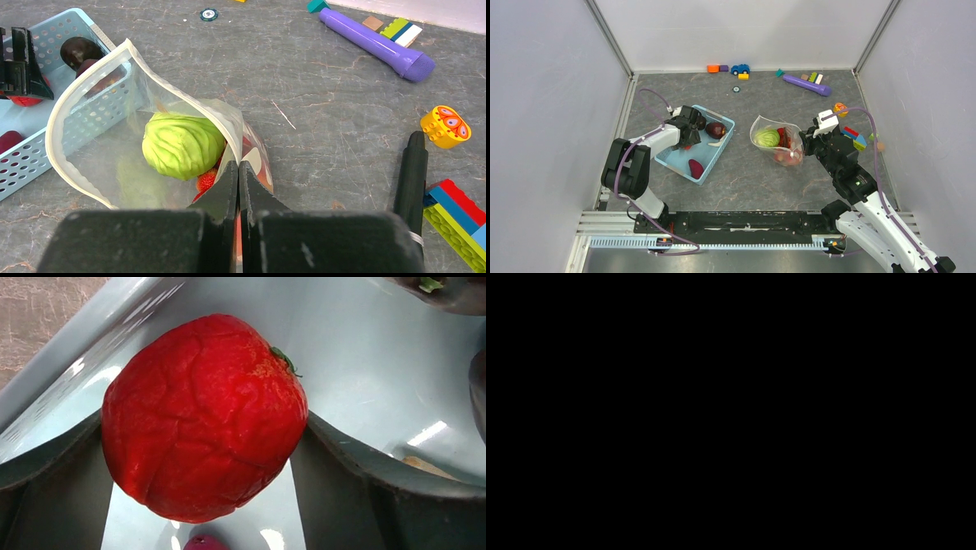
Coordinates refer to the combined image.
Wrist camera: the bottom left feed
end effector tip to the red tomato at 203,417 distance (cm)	5.6
